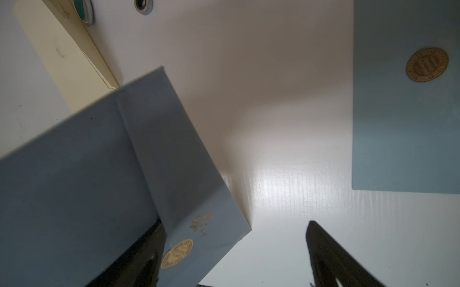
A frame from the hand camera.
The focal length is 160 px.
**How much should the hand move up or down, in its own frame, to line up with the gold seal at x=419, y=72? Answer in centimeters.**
up by 7.5

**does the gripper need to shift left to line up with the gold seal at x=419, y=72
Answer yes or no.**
no

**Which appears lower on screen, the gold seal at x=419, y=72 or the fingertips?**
the fingertips

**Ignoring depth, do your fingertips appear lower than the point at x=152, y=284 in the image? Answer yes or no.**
no

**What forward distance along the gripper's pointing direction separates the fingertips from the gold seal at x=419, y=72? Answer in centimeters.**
9.7

